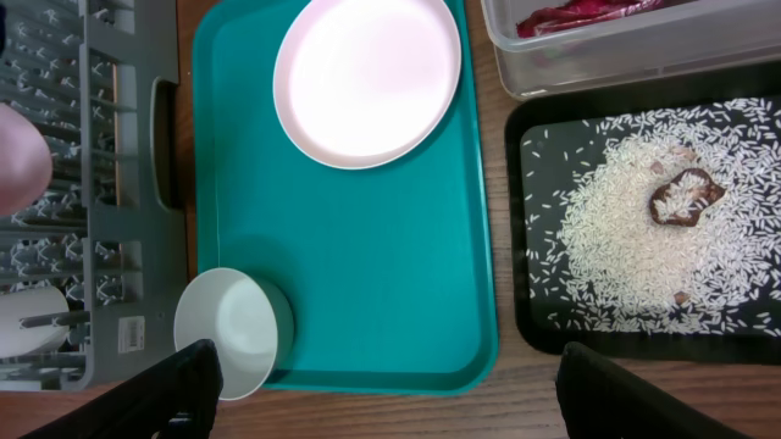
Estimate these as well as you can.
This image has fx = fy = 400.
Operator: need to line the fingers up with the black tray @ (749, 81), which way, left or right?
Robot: right
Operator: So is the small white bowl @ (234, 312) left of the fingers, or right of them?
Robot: left
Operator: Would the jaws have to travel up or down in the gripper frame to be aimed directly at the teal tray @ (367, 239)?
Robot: down
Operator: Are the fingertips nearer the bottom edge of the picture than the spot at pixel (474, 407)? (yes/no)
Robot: No
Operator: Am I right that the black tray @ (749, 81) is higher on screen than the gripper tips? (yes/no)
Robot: Yes
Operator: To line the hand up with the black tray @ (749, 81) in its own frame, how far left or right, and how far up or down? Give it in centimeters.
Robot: right 25.1, up 4.4
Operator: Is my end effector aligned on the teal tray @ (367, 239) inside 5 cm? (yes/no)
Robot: No
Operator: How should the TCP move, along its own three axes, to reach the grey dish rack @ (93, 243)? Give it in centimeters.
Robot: left 26.8, down 9.8, forward 24.0
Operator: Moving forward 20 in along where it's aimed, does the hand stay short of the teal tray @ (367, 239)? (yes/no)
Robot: No
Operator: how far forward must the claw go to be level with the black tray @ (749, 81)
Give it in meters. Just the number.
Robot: 0.218
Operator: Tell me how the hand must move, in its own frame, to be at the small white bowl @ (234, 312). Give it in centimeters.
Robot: left 16.0, down 19.0, forward 26.0
